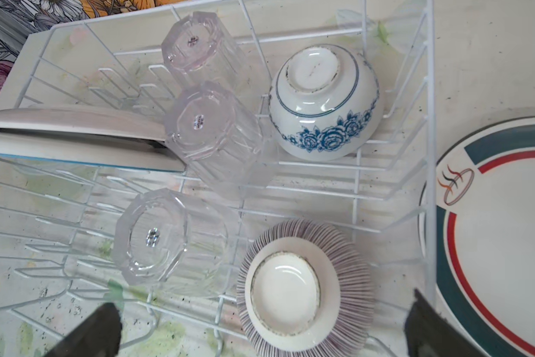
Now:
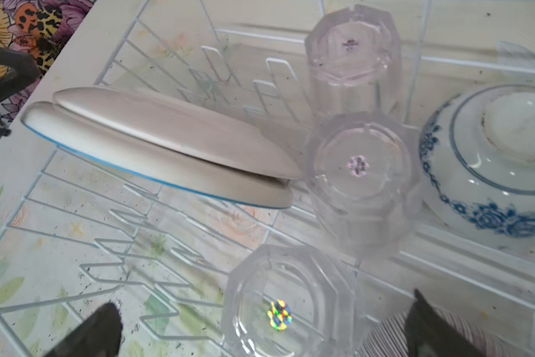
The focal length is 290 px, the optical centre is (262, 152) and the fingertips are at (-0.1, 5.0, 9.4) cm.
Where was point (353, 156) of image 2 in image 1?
[196, 116]
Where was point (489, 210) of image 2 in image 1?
[305, 134]
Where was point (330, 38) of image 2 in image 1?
[179, 40]
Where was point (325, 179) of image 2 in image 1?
[179, 137]
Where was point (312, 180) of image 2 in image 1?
[171, 139]
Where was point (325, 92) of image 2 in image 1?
[181, 79]
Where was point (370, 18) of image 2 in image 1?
[201, 19]
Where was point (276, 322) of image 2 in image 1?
[150, 243]
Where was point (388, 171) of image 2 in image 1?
[219, 121]
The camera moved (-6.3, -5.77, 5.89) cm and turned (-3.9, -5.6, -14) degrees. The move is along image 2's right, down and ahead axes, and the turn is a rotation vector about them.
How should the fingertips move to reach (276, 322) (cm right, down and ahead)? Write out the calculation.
Match in image 1: (150, 243)
Lens distortion: small
Corrected for the turn = (150, 243) rotated by (3.9, 5.6, 14) degrees = (167, 194)
Disparity in y = 194 - 322 = -128 px
Pixels from centre = 194 - 152 = 42 px
Depth = (focal length * move down - pixels from centre * move ahead) / disparity = (290 * (-5.77) - 42 * 5.89) / (-128) = (-1673.3 - 247.38) / (-128) = -1920.68 / (-128) = 15.0 cm
Right of the camera ~ 0.8 cm
Down from the camera ~ 8.2 cm
Offset = (right, down, depth) - fingertips = (0.8, 8.2, 15.0) - (-0.1, 5.0, 9.4) = (0.9, 3.2, 5.6) cm
Between the fingers? no
